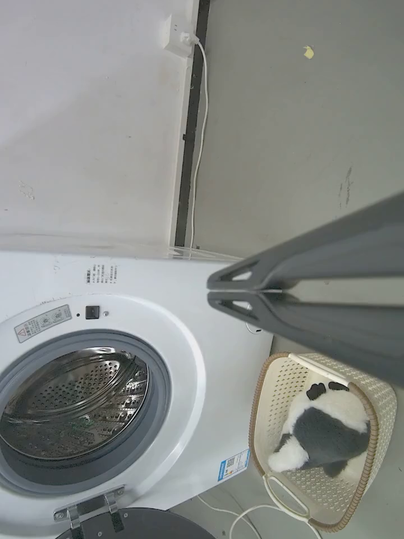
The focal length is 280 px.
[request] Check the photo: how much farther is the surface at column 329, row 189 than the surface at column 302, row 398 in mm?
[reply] Roughly 107 mm
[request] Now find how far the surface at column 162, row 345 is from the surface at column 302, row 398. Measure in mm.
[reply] Roughly 302 mm
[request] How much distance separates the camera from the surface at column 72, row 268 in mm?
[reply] Roughly 406 mm
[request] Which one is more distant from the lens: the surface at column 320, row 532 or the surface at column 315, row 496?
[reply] The surface at column 320, row 532
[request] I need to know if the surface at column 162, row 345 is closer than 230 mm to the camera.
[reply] No
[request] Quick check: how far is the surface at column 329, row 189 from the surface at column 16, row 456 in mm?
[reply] Roughly 837 mm
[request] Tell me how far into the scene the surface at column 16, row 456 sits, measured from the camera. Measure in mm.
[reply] Roughly 460 mm
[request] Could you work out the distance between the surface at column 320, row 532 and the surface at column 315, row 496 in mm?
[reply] Roughly 208 mm
